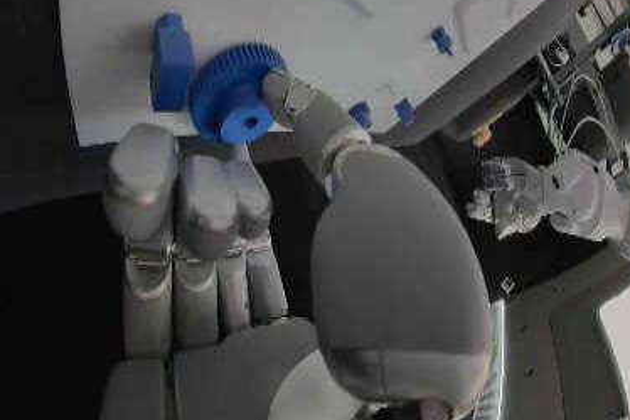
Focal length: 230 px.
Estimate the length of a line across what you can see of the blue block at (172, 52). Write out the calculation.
Physical size ≈ 3.0 cm
Endpoints: (172, 14), (172, 112)
Size in the image = 112 - 14 = 98 px
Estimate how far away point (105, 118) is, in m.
0.094
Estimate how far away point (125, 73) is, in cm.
8.0
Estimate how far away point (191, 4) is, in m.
0.072
